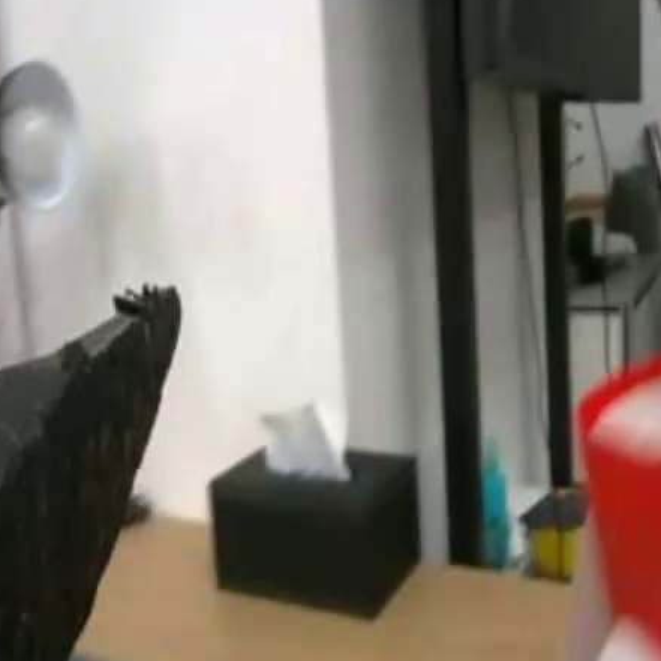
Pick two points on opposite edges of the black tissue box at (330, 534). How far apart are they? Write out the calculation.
Actual size ≈ 22.4 cm
Opposite edges: (213, 534), (417, 534)
Apparent size = 417 − 213 = 204 px
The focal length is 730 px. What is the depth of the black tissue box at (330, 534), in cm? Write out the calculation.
Distance from the camera = focal length × actual size ÷ apparent size = 730 × 22.4 ÷ 204 = 80.2 cm
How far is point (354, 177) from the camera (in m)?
0.882
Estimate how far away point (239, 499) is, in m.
0.785
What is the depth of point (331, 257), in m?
0.858
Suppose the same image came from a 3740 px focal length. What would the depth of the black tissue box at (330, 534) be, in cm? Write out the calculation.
Distance from the camera = focal length × actual size ÷ apparent size = 3740 × 22.4 ÷ 204 = 410.7 cm
